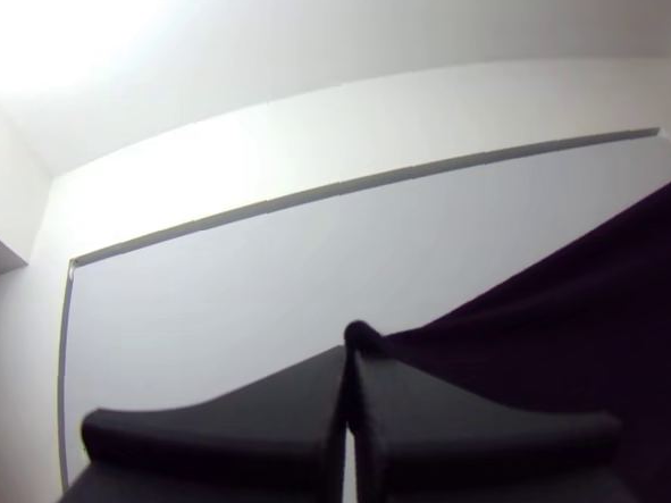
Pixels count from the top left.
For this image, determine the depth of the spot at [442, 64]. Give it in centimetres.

Looks like 114.5 centimetres.

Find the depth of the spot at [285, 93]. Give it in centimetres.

Depth: 116.3 centimetres.

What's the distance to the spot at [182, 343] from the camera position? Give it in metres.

The camera is 0.796 metres from the spot at [182, 343].

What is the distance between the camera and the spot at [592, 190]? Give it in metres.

Its depth is about 0.837 metres.

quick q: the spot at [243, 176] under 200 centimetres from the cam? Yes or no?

yes

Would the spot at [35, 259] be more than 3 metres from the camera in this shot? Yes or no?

no

